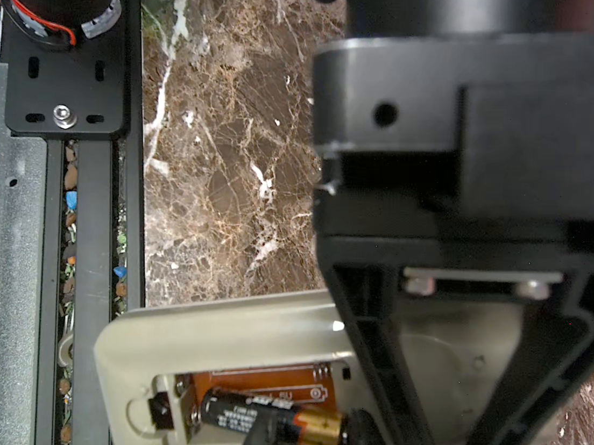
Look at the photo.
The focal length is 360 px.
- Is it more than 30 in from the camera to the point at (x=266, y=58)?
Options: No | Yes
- No
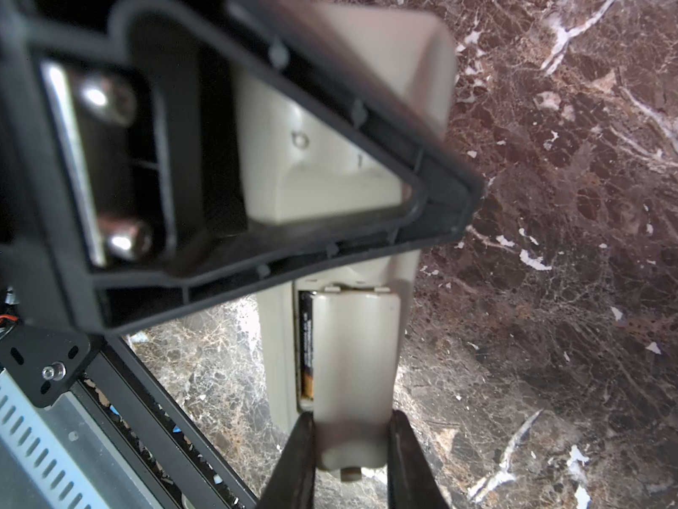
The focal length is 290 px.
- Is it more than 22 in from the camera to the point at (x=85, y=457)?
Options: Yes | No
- No
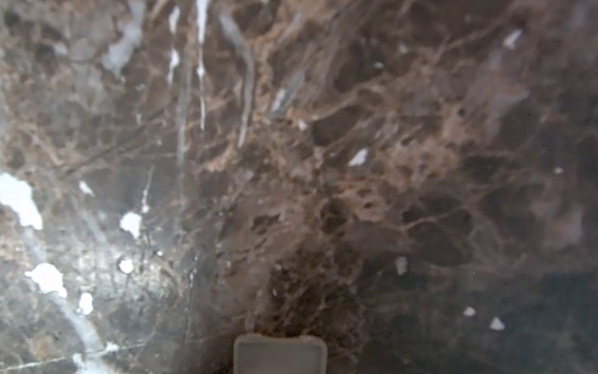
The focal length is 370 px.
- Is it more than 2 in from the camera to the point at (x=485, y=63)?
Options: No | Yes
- Yes
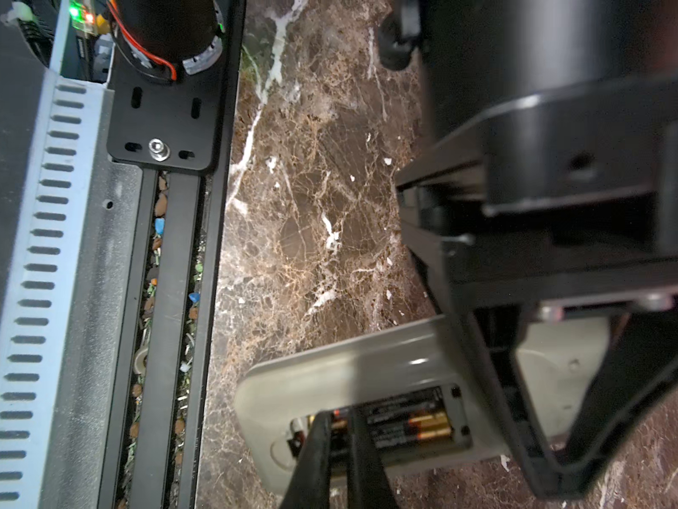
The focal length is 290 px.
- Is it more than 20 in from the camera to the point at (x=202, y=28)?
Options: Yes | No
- No
